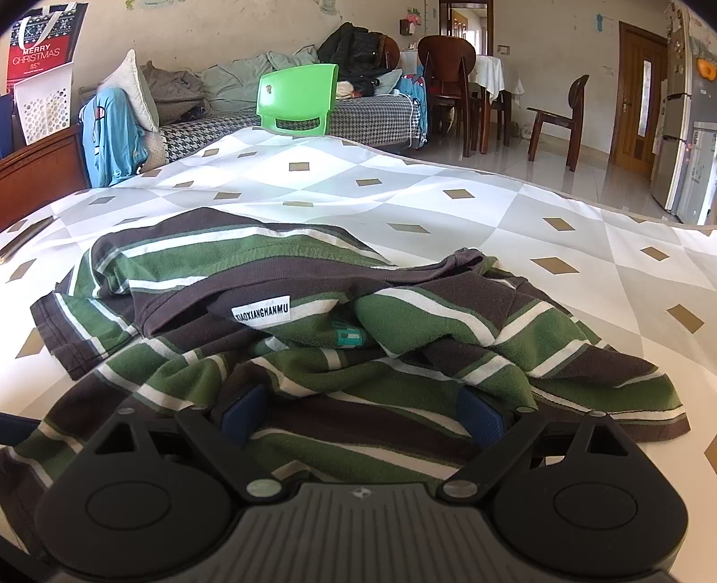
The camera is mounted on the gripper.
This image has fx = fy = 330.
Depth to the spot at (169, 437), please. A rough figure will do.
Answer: Approximately 3 in
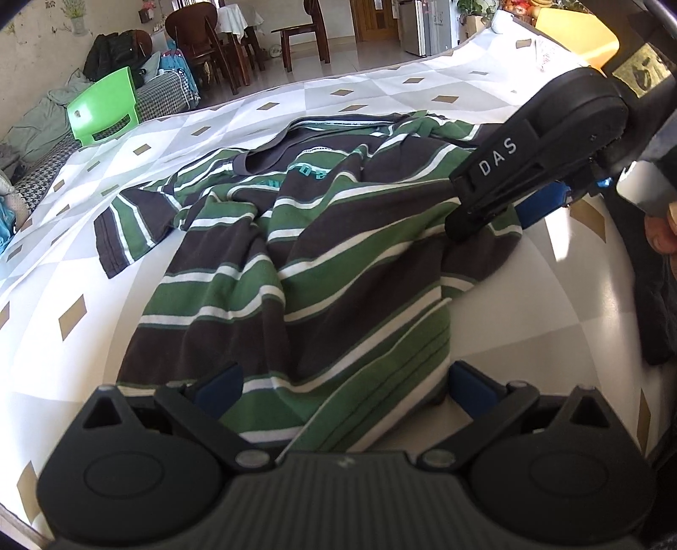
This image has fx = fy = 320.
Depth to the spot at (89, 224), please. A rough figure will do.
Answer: Approximately 13 in
